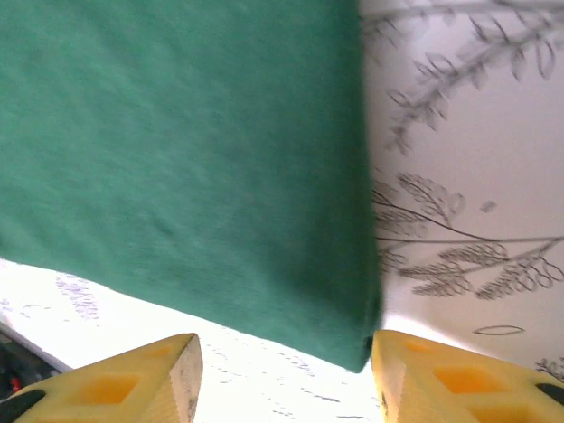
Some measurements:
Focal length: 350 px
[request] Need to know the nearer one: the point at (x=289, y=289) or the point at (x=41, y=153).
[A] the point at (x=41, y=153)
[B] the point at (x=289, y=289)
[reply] [B]
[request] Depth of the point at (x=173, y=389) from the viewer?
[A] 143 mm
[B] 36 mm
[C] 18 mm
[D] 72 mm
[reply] [D]
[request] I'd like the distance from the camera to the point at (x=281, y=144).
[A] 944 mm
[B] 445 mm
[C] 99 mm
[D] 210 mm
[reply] [C]
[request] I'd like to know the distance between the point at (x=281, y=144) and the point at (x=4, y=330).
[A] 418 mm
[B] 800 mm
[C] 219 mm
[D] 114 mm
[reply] [A]
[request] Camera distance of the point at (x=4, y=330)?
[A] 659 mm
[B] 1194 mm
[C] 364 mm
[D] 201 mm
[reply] [C]
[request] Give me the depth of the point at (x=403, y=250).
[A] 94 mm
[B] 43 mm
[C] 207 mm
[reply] [A]
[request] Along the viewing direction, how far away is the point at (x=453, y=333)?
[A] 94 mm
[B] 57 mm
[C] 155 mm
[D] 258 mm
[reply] [A]
